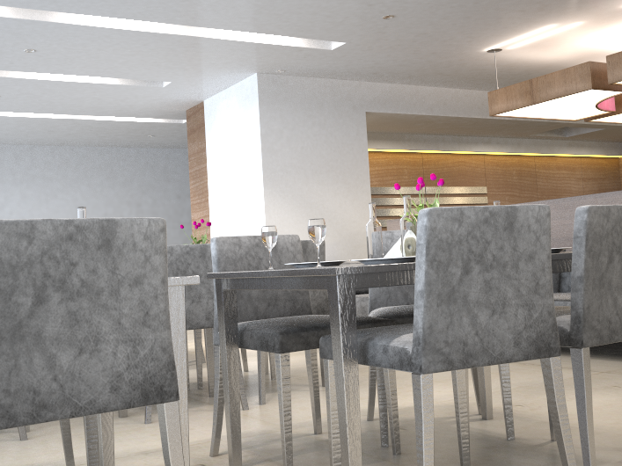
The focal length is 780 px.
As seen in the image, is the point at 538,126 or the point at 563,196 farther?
the point at 563,196

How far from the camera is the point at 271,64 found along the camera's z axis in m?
7.18

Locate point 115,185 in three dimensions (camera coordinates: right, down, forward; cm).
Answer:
(-286, -69, 1128)

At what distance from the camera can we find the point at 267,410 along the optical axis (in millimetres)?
3506

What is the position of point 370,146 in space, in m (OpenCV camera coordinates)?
(0.72, -1.05, 9.45)

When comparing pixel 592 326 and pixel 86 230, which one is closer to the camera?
pixel 86 230

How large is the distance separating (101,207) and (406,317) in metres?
9.10

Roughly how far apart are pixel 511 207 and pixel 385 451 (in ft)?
3.70

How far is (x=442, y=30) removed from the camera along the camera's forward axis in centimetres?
643

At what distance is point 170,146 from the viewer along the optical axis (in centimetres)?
1156

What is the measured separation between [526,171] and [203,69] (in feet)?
18.5

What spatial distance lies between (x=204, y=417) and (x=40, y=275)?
2.11 meters

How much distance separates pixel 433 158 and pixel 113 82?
4462 millimetres

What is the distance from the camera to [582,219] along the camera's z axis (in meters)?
2.11

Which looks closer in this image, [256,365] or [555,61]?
[256,365]

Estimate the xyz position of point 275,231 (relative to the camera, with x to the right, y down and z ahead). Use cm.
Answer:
(-11, 0, 248)

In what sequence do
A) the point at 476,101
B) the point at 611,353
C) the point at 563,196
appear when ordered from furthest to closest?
the point at 563,196, the point at 476,101, the point at 611,353

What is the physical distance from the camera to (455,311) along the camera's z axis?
183 centimetres

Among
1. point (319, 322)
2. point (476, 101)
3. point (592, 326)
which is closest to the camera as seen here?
point (592, 326)

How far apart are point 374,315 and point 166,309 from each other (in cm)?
135

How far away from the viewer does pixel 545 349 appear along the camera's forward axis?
6.38 ft

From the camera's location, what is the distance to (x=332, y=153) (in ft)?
25.7

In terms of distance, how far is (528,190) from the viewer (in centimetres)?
1106
